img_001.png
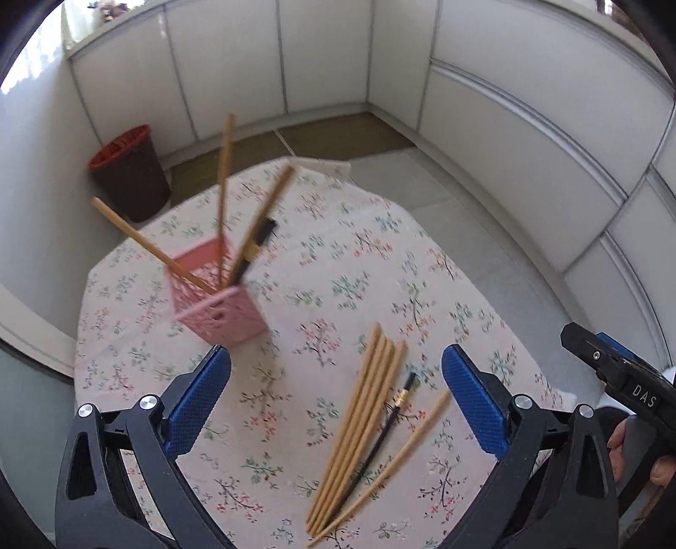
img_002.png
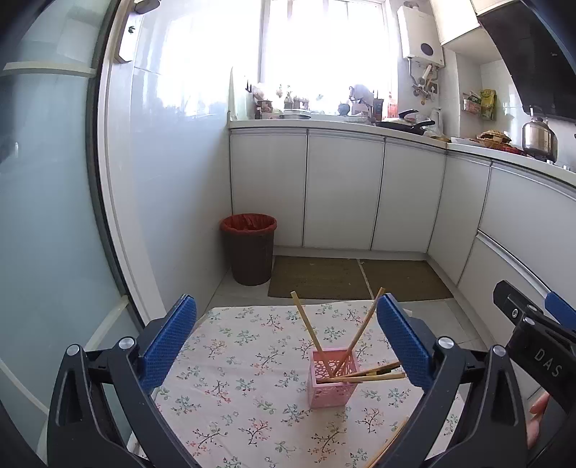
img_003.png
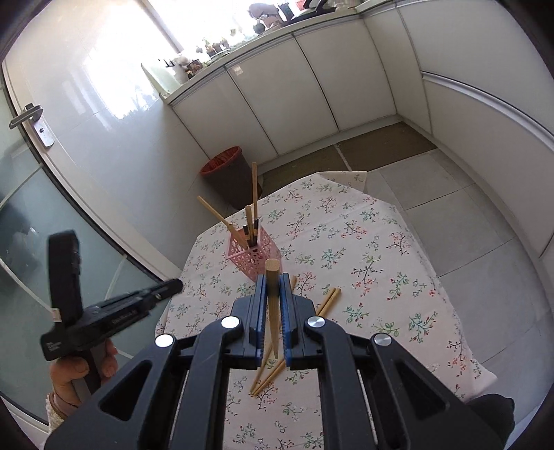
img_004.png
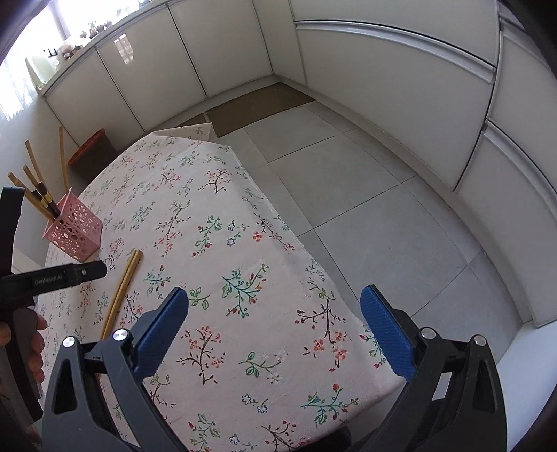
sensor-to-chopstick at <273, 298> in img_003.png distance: 12 centimetres.
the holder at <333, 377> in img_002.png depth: 29 centimetres.
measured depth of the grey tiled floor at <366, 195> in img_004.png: 54 centimetres.
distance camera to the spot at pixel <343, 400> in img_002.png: 30 centimetres.
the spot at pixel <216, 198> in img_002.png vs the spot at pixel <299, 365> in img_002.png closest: The spot at pixel <299, 365> in img_002.png.
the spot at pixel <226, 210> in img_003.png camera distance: 130 centimetres.
